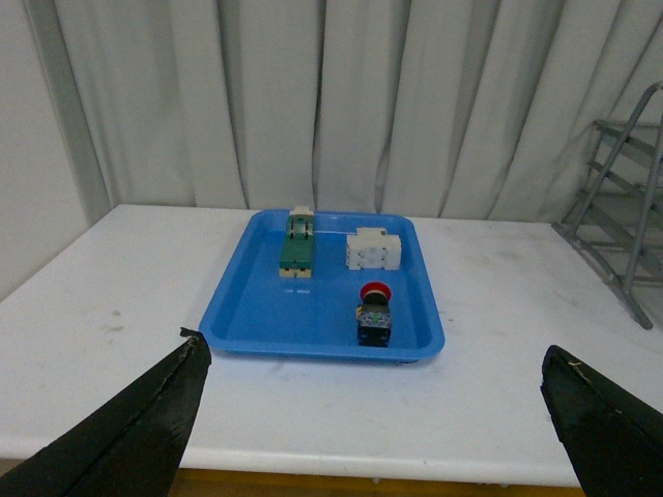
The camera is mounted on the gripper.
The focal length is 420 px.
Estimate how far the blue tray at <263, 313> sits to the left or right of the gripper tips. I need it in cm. 9.2 cm left.
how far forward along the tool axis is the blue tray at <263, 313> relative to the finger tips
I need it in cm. ~33.0 cm.
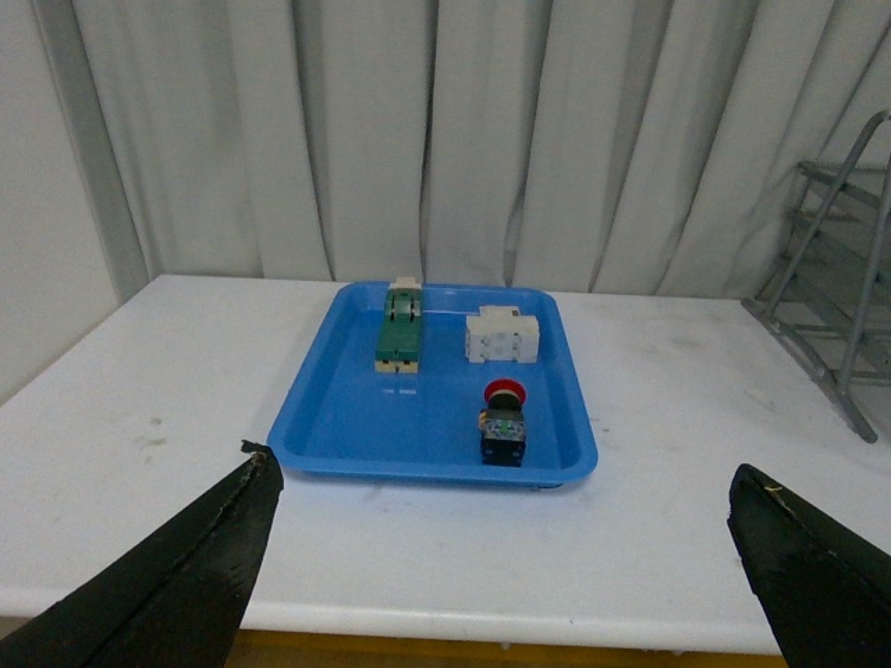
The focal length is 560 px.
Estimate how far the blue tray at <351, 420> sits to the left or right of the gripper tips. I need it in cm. 9.4 cm left.
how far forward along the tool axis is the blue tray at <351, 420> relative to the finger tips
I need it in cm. ~33.0 cm.
